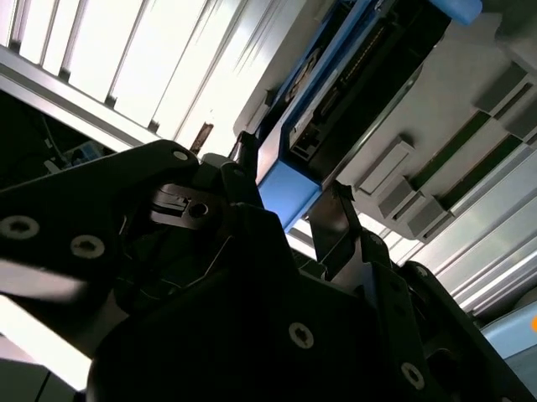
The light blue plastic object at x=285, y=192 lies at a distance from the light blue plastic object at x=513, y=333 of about 358 mm.
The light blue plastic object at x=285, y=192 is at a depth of 130 mm.
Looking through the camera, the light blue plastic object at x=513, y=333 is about 342 mm away.
